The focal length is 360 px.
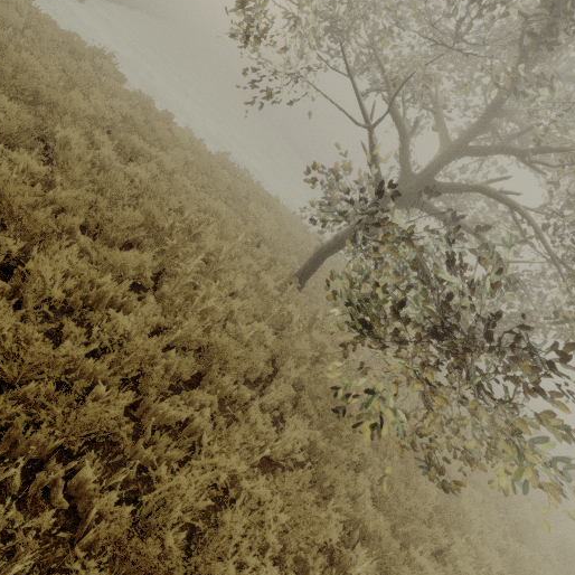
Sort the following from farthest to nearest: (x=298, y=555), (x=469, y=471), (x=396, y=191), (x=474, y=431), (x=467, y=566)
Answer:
1. (x=469, y=471)
2. (x=467, y=566)
3. (x=396, y=191)
4. (x=474, y=431)
5. (x=298, y=555)

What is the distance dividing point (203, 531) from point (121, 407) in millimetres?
1474

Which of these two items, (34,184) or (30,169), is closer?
(30,169)

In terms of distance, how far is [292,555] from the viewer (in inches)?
155

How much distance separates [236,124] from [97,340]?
30984 mm

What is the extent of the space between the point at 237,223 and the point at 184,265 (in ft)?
15.7

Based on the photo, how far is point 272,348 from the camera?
6.70 m

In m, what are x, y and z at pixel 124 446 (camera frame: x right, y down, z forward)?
(-1.62, 1.57, 3.66)

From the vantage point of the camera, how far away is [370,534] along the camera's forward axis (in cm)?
524

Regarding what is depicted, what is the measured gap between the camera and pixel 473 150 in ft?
24.7

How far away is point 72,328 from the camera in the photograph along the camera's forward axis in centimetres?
381

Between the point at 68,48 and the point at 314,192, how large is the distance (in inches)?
1153

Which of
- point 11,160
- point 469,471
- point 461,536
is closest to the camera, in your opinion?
point 11,160

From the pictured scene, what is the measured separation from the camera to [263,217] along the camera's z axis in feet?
40.2

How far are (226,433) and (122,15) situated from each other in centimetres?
3370

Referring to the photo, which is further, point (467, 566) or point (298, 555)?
point (467, 566)

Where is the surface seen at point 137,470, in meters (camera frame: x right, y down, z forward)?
(-1.48, 1.78, 3.63)

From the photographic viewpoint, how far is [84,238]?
4966mm

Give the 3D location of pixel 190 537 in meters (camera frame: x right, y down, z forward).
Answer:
(-0.93, 2.39, 3.58)

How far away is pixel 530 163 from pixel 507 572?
25.8ft

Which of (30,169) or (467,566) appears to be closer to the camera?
(30,169)

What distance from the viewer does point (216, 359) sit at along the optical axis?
4.88m
